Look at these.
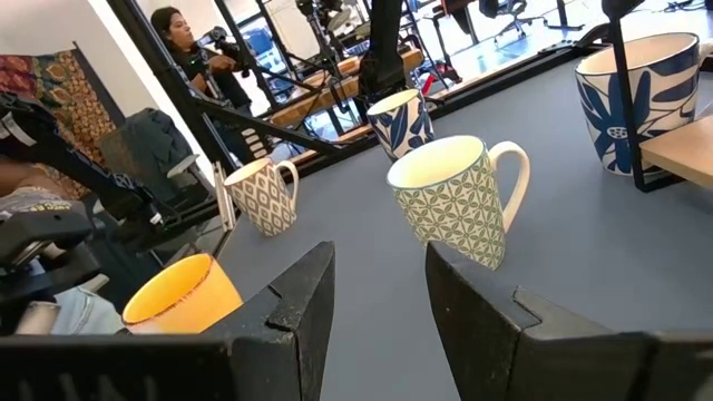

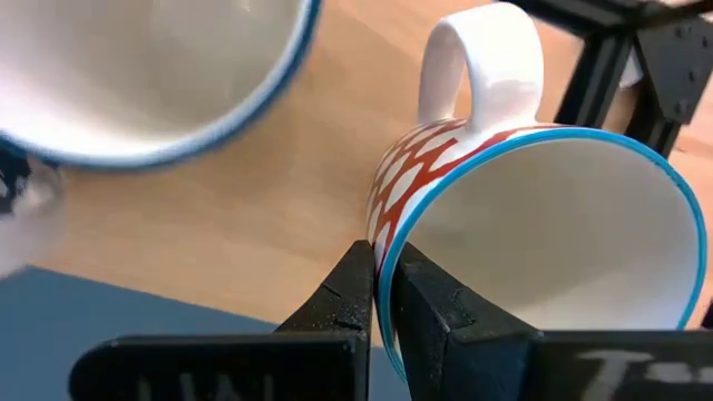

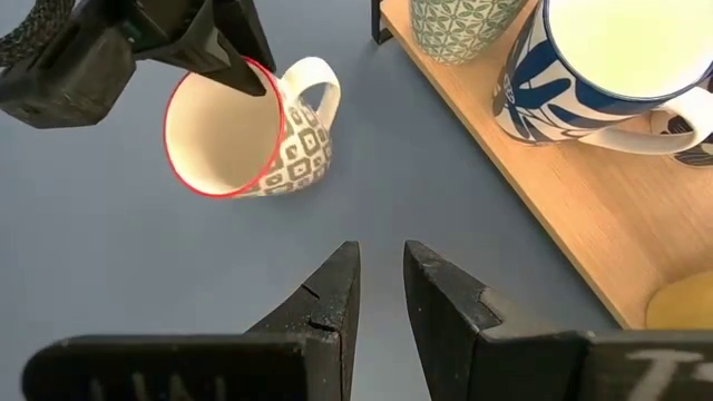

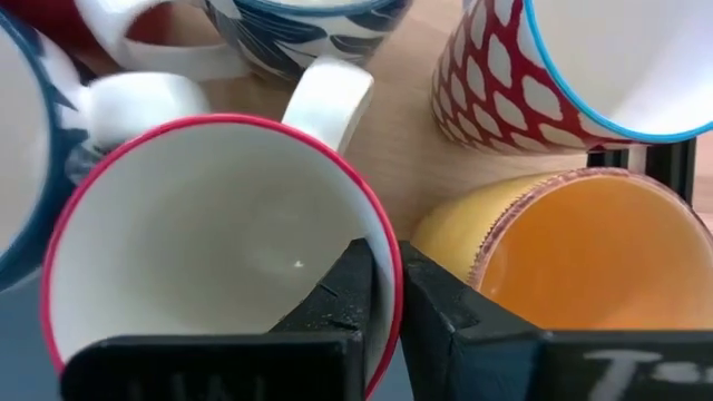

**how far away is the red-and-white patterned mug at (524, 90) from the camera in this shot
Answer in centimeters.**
11.2 centimeters

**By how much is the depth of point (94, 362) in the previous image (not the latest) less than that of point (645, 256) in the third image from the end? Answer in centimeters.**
7.3 centimeters

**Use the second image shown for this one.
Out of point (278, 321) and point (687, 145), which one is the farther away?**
point (687, 145)

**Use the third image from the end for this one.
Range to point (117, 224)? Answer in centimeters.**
19.1 centimeters

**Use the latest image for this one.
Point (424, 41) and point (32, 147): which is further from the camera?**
point (424, 41)

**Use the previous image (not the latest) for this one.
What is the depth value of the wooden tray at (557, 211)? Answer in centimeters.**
27.4 centimeters

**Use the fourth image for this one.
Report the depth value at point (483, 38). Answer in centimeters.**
12.2 centimeters

